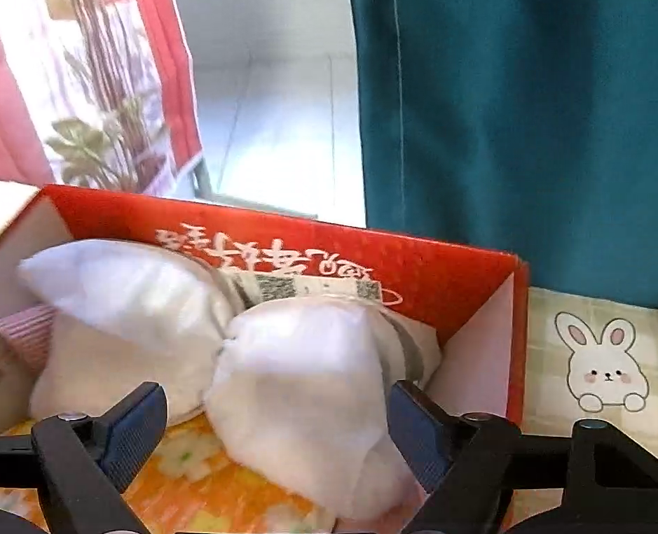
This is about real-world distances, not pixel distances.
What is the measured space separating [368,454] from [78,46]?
0.755 m

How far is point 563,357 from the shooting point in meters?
0.364

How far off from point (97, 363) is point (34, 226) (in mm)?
117

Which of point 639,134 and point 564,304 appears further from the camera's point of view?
point 564,304

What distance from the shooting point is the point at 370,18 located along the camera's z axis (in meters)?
0.314

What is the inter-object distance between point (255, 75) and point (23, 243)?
5.610 feet

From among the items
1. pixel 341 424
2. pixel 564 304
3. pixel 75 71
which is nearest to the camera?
pixel 341 424

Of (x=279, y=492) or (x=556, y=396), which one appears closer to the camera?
(x=279, y=492)

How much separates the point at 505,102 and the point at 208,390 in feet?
0.861

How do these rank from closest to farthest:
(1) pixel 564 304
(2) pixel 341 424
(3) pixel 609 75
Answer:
(2) pixel 341 424, (3) pixel 609 75, (1) pixel 564 304

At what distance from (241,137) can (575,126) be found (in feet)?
4.391

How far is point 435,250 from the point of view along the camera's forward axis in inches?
10.38

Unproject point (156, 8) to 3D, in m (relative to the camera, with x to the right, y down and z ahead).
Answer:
(-0.303, -0.473, 0.832)

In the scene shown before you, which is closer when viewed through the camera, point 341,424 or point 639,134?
point 341,424

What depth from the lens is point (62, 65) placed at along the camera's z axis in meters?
0.681

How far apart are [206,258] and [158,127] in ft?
2.355

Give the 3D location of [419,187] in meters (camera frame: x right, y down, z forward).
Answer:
(0.073, -0.063, 0.412)

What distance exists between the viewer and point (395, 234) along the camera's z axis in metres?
0.266

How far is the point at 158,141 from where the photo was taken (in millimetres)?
952

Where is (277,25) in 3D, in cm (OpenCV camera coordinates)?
(-18.0, -91.1, 182.4)

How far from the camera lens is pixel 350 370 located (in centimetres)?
24.2

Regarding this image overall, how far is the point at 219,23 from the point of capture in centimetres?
182.7

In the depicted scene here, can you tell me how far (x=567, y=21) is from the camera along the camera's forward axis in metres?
0.264
